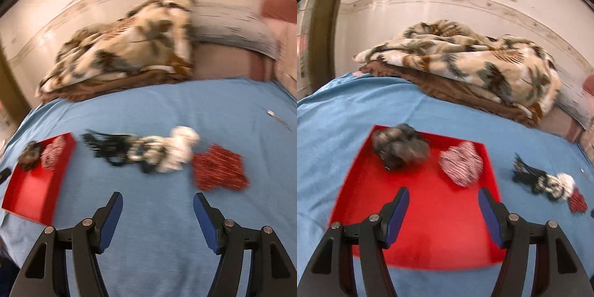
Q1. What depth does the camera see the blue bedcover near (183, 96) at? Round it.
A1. Approximately 39 cm

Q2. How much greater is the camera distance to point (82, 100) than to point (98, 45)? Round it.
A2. Approximately 14 cm

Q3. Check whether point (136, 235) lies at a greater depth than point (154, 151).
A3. No

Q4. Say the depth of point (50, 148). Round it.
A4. Approximately 31 cm

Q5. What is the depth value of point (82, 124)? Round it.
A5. Approximately 41 cm

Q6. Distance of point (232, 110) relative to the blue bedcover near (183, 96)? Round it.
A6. Approximately 15 cm

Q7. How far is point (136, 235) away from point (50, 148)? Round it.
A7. Approximately 31 cm

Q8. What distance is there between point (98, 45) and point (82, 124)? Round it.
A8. Approximately 32 cm

